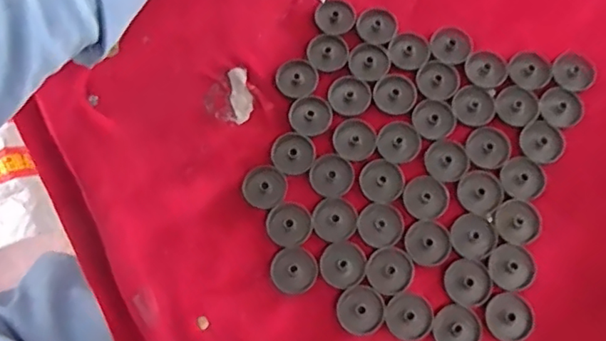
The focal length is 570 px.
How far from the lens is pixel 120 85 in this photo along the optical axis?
1.526 ft

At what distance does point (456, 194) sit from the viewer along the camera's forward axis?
0.43m

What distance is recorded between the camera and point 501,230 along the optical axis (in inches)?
16.40

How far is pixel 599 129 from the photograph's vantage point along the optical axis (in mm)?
438

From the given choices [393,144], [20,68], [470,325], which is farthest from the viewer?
[393,144]

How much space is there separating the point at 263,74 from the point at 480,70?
0.574 feet

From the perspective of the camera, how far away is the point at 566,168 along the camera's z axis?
430mm

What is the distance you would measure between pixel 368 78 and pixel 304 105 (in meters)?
0.06

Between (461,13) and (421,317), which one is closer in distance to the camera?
(421,317)

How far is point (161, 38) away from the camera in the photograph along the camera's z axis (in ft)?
1.55

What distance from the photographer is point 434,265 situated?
411mm

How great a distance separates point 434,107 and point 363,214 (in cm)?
10.4

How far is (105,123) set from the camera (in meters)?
0.46

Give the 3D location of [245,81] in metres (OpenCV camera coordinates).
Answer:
(-0.047, -0.072, 0.459)

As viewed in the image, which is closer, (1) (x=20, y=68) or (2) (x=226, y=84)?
(1) (x=20, y=68)

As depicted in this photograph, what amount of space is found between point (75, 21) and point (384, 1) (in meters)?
0.25

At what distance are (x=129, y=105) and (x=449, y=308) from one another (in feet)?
0.96

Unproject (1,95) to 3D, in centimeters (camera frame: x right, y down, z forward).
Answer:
(-17.6, -4.3, 33.0)

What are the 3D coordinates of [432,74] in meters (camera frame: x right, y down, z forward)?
(0.104, -0.077, 0.455)

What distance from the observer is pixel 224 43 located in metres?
0.47

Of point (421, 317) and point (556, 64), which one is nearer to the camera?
point (421, 317)

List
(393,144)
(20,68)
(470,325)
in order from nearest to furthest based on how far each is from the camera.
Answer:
(20,68), (470,325), (393,144)

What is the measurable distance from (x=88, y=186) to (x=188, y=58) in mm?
130
